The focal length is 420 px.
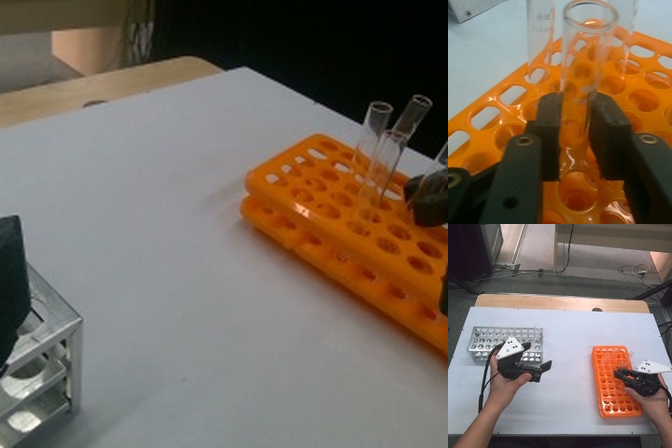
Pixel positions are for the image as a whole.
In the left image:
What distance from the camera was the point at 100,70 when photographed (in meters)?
1.912

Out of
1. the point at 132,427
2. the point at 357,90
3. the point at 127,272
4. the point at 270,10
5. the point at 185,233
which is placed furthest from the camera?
the point at 270,10

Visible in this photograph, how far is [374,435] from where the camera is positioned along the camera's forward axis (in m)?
0.237

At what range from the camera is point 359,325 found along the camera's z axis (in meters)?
0.296

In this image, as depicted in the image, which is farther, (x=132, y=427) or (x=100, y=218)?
(x=100, y=218)

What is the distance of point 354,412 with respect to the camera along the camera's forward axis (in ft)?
0.801

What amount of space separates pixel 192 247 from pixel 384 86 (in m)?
0.941

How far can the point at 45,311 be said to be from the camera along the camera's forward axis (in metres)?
0.161

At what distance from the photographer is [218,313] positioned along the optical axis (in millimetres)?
275

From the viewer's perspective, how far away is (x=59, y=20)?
59.99 inches

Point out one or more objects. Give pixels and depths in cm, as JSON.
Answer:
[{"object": "metal rack", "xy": [41, 330], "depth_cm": 15.5}]

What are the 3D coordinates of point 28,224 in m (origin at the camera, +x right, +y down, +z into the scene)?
(-0.142, 0.000, 0.294)

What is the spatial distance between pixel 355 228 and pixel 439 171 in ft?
0.221

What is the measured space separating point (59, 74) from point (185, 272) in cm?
204.1

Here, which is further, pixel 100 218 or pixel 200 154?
pixel 200 154

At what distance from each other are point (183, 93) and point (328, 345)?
0.357 metres

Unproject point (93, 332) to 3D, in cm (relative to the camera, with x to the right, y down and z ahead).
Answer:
(-7.6, 6.4, 24.1)

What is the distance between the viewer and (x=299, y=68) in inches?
48.21
